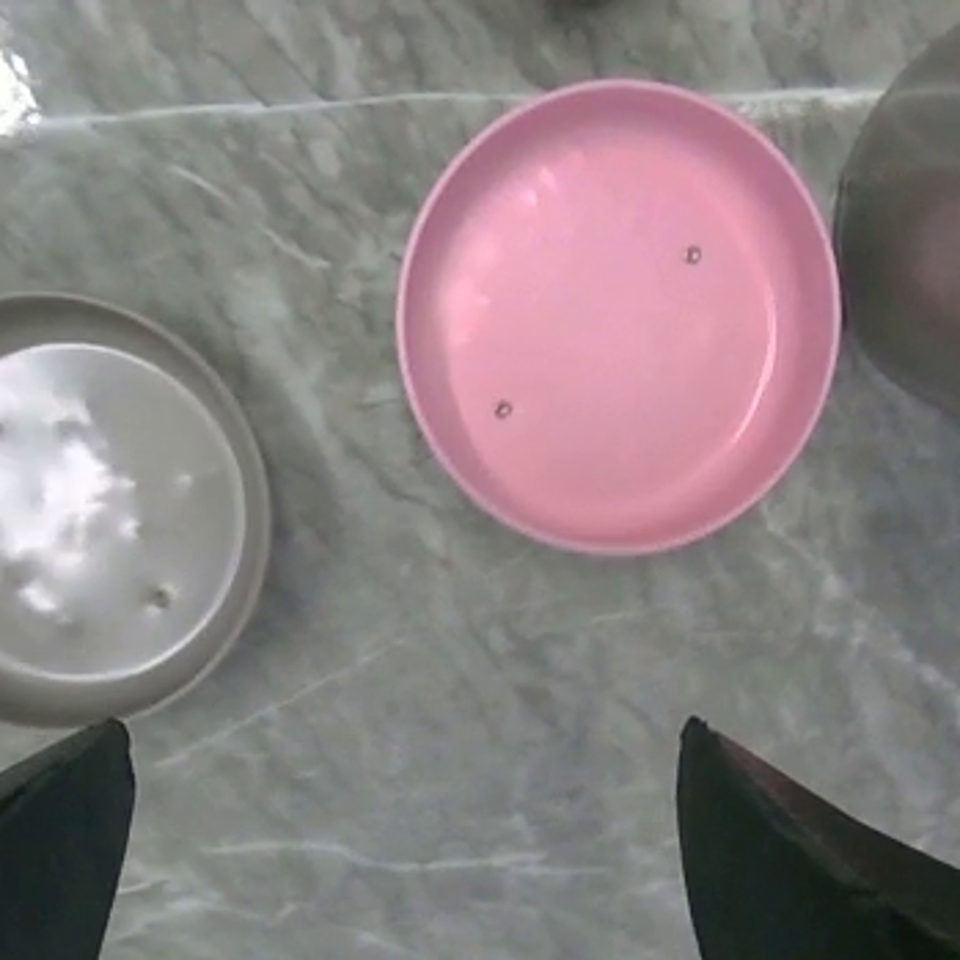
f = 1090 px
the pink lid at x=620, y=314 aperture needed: 11.0 cm
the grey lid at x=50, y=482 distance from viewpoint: 29.4 cm
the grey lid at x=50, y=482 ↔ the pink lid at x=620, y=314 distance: 16.0 cm
